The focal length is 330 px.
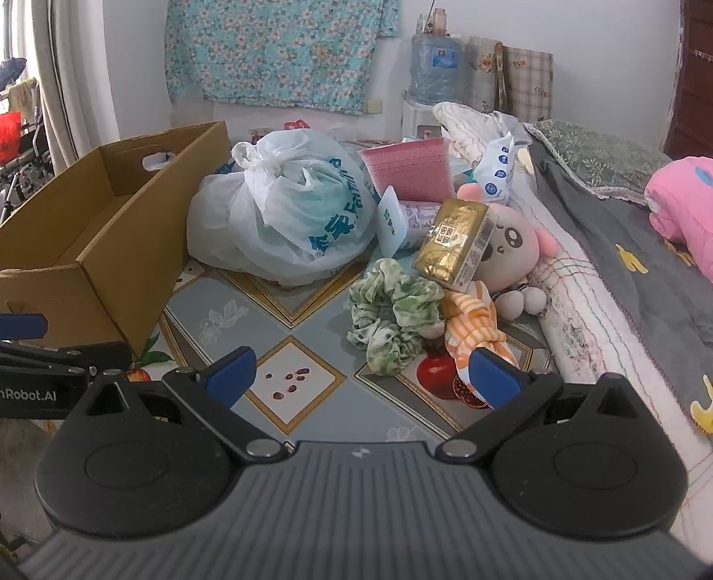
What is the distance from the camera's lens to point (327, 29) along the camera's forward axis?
142.2 cm

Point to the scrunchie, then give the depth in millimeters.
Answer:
(391, 316), 272 millimeters

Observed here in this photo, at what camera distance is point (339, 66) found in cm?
156.3

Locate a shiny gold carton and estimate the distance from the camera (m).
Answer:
(454,242), 0.262 m

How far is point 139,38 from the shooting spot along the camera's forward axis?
1108 mm

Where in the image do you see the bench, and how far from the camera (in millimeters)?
(307, 308), 312 millimeters

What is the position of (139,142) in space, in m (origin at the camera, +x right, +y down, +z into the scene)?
(-0.386, -0.230, 0.457)

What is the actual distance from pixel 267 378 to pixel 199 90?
1.941 meters

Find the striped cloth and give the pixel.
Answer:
[472,330]

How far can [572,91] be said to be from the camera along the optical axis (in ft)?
4.943

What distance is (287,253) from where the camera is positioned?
12.10 inches

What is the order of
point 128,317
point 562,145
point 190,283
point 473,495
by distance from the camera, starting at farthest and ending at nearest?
point 562,145 → point 190,283 → point 128,317 → point 473,495

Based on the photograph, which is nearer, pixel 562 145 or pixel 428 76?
pixel 562 145

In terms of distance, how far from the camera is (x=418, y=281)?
0.853 feet

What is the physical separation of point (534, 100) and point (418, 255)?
1.730 metres

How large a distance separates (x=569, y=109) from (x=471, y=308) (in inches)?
81.35

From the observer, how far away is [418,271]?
0.932 feet

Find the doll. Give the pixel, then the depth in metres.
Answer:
(512, 245), 0.281 metres

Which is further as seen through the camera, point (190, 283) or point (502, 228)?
point (190, 283)

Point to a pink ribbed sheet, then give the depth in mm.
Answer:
(408, 167), 308 mm

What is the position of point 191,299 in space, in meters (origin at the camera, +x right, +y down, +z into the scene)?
(-0.177, 0.026, 0.316)

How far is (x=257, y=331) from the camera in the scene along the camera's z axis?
288 millimetres

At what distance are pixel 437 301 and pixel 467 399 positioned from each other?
0.261 ft
